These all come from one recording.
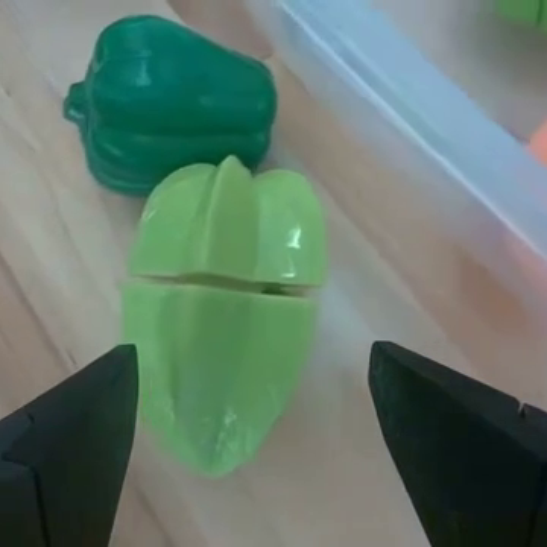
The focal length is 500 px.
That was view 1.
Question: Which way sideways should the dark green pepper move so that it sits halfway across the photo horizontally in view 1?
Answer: Right.

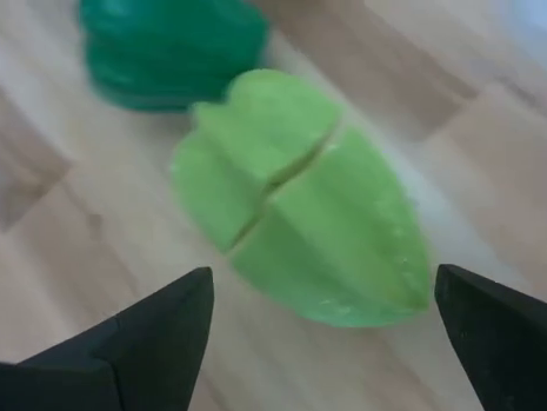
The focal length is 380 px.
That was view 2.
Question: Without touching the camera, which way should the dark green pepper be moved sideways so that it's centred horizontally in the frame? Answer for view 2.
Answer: Right.

